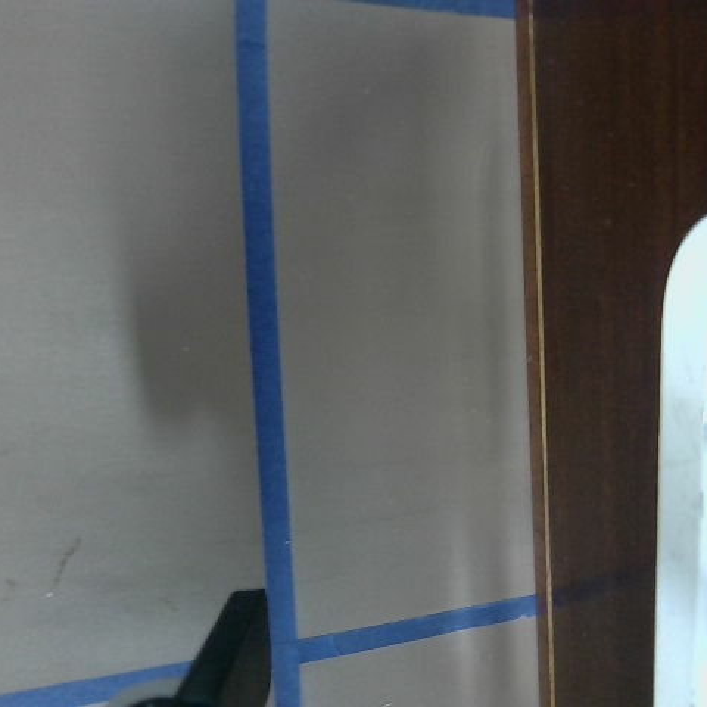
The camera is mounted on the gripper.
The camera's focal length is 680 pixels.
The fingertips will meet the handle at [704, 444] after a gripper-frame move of 3.8 cm to the right, 4.6 cm up and 3.4 cm back.
